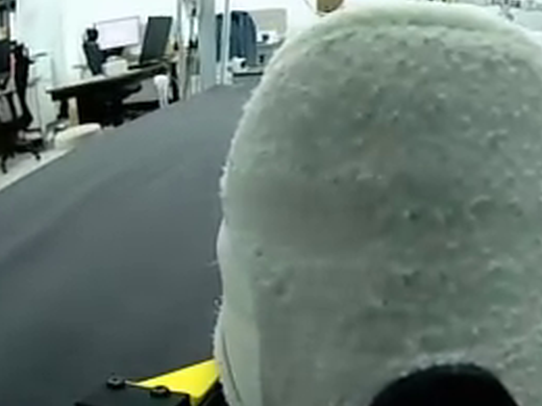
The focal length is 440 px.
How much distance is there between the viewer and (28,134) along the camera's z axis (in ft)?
13.995

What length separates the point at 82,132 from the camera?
8.426 feet

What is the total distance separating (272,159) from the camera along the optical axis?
0.066m

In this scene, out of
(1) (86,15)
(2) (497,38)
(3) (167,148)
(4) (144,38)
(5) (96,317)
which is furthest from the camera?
(1) (86,15)

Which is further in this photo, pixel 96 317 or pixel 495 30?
pixel 96 317

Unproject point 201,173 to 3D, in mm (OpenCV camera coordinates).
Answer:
(-62, -25, 379)

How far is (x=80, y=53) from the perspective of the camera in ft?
16.968

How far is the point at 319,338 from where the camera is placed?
64 mm

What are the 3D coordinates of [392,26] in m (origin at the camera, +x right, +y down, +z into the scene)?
(0.017, -0.026, 0.059)

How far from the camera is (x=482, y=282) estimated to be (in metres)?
0.057

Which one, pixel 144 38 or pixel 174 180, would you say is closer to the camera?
pixel 174 180

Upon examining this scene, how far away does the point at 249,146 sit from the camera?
7.0 centimetres

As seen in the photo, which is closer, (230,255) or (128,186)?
(230,255)

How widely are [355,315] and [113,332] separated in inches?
6.06

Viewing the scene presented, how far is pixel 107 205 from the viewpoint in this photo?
1.086ft

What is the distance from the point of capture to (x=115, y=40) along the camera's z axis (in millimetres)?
5026

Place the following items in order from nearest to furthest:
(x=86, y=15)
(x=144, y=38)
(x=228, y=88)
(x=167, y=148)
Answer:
1. (x=167, y=148)
2. (x=228, y=88)
3. (x=144, y=38)
4. (x=86, y=15)

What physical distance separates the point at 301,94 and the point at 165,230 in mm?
230

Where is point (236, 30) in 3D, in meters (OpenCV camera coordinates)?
(-0.337, -1.382, 3.375)

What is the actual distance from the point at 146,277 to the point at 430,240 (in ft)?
0.630

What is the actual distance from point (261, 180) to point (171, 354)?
4.92 inches

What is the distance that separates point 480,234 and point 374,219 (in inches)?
0.61

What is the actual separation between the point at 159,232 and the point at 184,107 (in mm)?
504
